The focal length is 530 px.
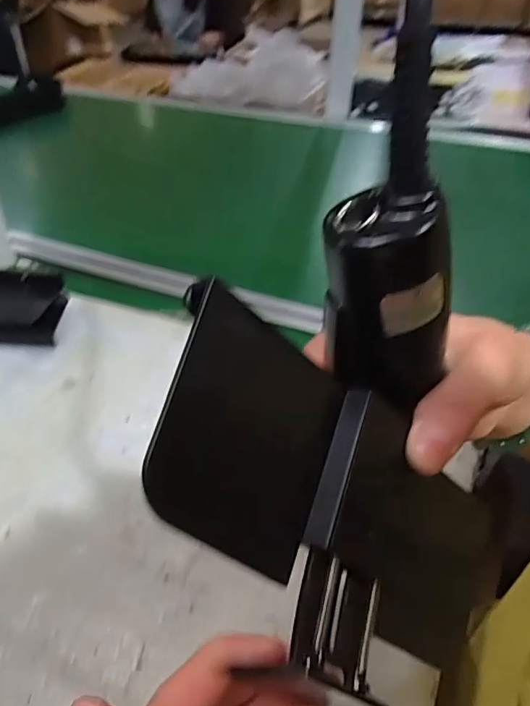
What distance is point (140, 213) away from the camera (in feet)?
4.34

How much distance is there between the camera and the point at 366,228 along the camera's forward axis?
161 mm

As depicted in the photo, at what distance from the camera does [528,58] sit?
53.58 inches

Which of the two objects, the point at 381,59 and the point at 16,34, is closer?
the point at 381,59

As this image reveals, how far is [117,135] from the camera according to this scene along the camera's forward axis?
45.80 inches

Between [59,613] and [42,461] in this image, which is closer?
[59,613]

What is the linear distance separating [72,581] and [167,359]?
0.756 feet

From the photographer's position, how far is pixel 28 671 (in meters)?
0.28

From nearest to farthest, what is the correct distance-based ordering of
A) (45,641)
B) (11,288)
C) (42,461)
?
(45,641) < (42,461) < (11,288)

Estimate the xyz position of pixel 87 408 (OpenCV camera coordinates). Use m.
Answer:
(-0.156, 0.049, 0.447)

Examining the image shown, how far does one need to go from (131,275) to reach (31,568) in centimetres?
38.3

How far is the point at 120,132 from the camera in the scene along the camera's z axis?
115.5 cm

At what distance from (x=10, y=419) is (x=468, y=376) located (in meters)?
0.38

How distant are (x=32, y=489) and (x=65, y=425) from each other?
6.7 centimetres

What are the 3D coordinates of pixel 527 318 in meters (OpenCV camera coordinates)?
(0.311, -0.039, 0.662)

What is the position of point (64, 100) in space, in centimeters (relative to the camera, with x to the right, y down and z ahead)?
(-42.8, -53.2, 112.0)

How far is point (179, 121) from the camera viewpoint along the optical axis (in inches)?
43.24

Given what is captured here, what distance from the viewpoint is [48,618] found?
11.87 inches

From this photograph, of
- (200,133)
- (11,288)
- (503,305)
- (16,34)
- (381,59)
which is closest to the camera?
(11,288)

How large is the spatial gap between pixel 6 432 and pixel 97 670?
21.9cm

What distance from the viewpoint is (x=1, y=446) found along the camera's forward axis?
1.351ft

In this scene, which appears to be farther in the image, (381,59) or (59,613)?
(381,59)

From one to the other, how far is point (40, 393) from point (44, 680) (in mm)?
248
